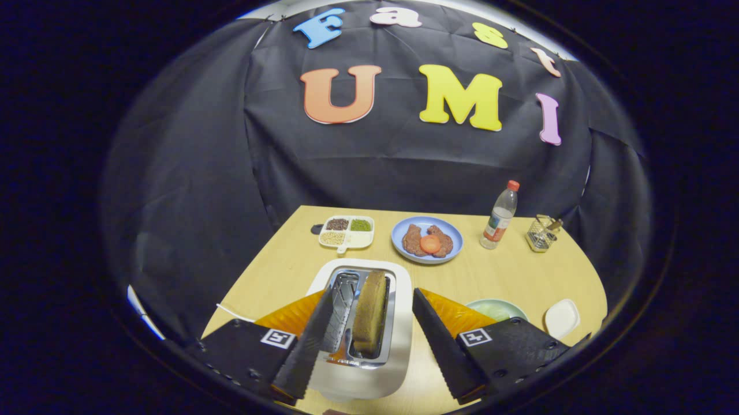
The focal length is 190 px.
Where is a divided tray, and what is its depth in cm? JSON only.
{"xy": [347, 231], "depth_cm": 53.3}
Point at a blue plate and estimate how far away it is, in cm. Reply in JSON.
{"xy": [426, 239], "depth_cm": 49.8}
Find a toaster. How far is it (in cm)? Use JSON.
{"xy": [399, 323], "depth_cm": 14.8}
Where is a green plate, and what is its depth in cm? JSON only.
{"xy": [496, 310], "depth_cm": 26.2}
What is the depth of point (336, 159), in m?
0.707
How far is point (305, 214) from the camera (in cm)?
65.7
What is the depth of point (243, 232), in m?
0.660
